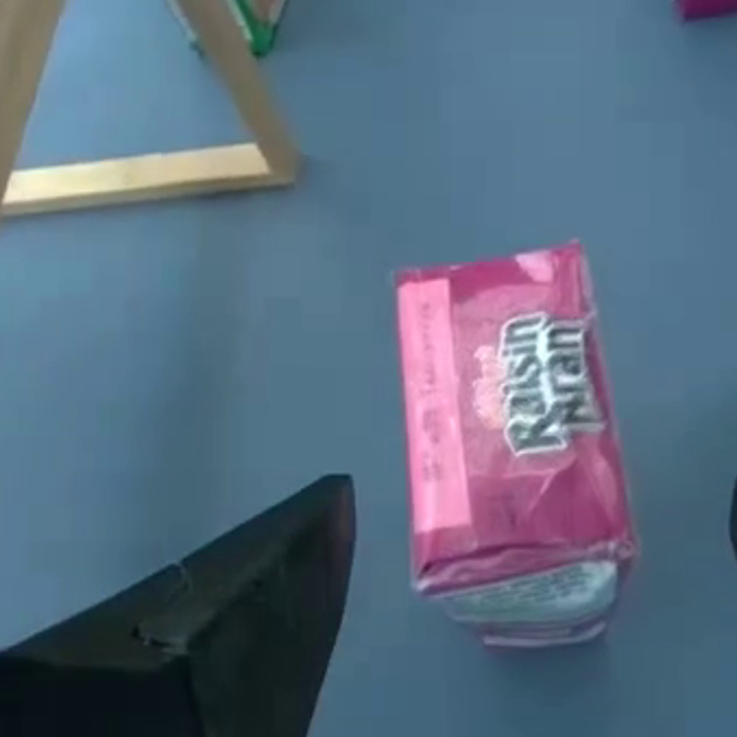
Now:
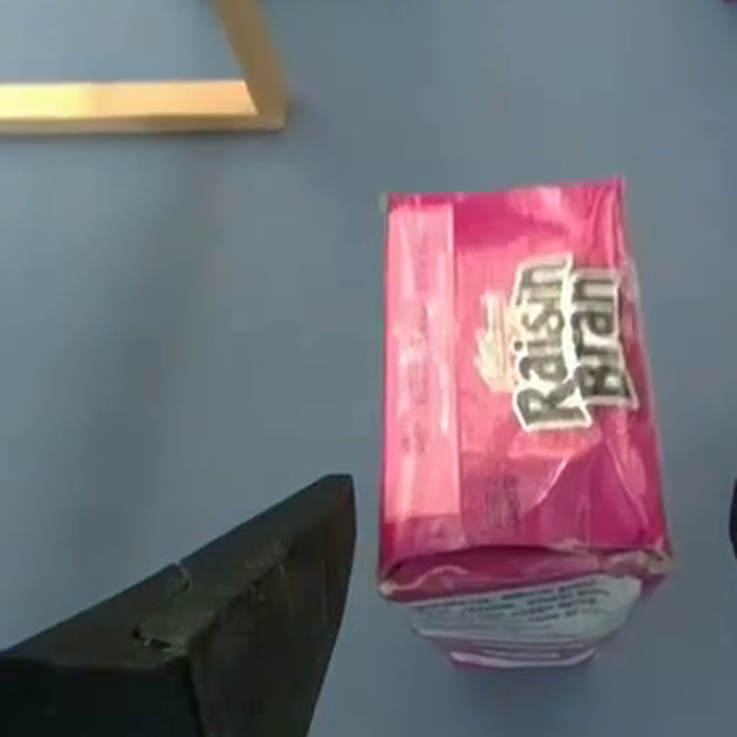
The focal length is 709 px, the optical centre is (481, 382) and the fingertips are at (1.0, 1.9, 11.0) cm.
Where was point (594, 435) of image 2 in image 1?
[570, 455]
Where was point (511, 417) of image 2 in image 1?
[504, 446]
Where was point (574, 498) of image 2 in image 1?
[557, 505]
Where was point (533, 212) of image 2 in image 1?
[511, 278]
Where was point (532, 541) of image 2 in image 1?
[527, 540]
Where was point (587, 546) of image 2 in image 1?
[570, 541]
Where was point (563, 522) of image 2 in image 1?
[550, 524]
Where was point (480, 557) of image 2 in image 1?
[489, 555]
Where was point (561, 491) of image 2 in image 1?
[547, 500]
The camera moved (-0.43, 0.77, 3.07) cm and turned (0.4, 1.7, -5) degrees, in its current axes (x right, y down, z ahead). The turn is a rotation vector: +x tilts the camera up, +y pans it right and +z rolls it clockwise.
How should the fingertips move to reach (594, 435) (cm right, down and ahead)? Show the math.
Match in image 1: (570, 455)
Lens distortion: small
Without the rotation = (570, 455) rotated by (-0.4, -1.7, 5) degrees = (542, 466)
Shift in x = 542 - 594 = -52 px
Pixels from centre = 542 - 481 = 61 px
Depth = (focal length · move right - pixels from centre · move ahead) / shift = (709 · (-0.43) - 61 · 3.07) / (-52) = (-304.87 - 187.27) / (-52) = -492.14 / (-52) = 9.5 cm
Right of the camera = (x - centre x) · depth / focal length = (594 - 481) · 9.5 / 709 = 1.5 cm
Down from the camera = (y - centre y) · depth / focal length = (435 - 382) · 9.5 / 709 = 0.7 cm
From the fingertips = (right, down, depth) - fingertips = (1.5, 0.7, 9.5) - (1.0, 1.9, 11.0) = (0.5, -1.2, -1.5) cm
Between the fingers? maybe
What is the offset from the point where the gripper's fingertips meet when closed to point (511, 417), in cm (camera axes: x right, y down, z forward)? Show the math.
Match in image 1: (504, 446)
Lens distortion: small
Without the rotation = (504, 446) rotated by (-0.4, -1.7, 5) degrees = (477, 452)
Shift in y = 452 - 417 = 35 px
Pixels from centre = 452 - 382 = 70 px
Depth = (focal length · move down - pixels from centre · move ahead) / shift = (709 · 0.77 - 70 · 3.07) / 35 = (545.93 - 214.9) / 35 = 331.03 / 35 = 9.5 cm
Right of the camera = (x - centre x) · depth / focal length = (511 - 481) · 9.5 / 709 = 0.4 cm
Down from the camera = (y - centre y) · depth / focal length = (417 - 382) · 9.5 / 709 = 0.5 cm
From the fingertips = (right, down, depth) - fingertips = (0.4, 0.5, 9.5) - (1.0, 1.9, 11.0) = (-0.6, -1.4, -1.5) cm
Between the fingers? no
